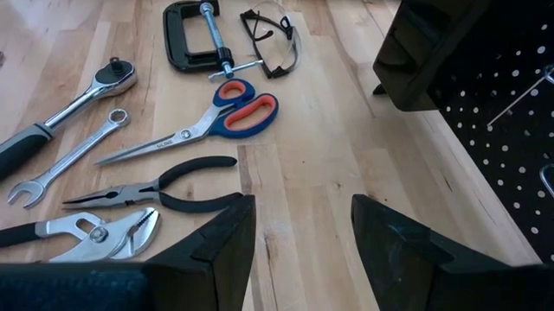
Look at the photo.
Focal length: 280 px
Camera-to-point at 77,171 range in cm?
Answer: 26.7
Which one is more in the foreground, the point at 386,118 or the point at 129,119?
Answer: point at 129,119
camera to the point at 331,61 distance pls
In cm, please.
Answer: 40.9
